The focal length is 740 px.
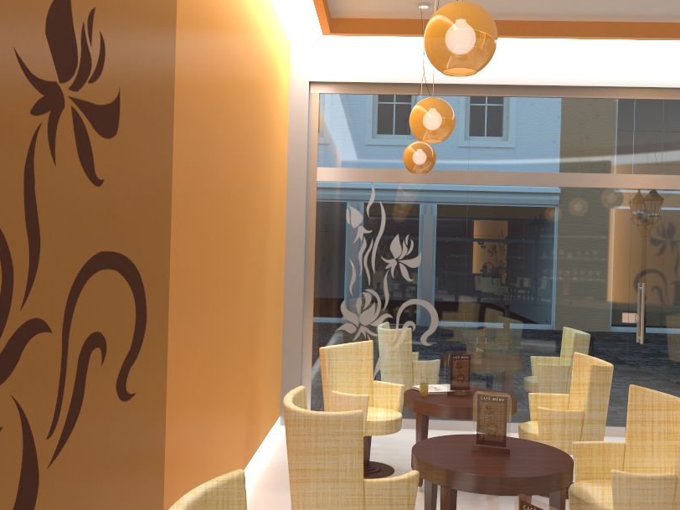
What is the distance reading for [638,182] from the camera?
7408mm

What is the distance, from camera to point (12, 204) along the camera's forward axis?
2041 mm

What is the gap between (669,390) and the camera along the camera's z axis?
7392mm

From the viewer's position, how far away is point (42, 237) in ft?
7.29

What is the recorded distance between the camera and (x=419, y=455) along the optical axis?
3991 mm

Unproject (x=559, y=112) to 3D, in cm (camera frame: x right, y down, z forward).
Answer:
(222, -144, 747)

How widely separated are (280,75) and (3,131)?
517 centimetres

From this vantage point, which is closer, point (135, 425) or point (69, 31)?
point (69, 31)

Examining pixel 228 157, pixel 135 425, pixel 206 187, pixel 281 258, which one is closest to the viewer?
pixel 135 425

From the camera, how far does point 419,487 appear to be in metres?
5.51

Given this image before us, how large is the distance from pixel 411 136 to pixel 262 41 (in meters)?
2.18

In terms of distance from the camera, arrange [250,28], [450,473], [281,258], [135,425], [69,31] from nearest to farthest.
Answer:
[69,31]
[135,425]
[450,473]
[250,28]
[281,258]

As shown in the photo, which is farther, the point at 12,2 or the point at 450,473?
the point at 450,473

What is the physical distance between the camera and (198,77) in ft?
13.0

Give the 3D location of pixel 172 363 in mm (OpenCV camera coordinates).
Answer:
(-815, 529, 3616)

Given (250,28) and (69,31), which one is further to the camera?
(250,28)

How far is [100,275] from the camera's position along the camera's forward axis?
2675 millimetres

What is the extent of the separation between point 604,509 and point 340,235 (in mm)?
4270

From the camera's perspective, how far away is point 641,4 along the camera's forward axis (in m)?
6.44

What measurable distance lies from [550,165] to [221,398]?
436 centimetres

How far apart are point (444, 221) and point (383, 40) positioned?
1.89 m

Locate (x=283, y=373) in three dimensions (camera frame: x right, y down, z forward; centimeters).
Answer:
(-57, 120, 754)

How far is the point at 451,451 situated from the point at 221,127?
7.68 ft
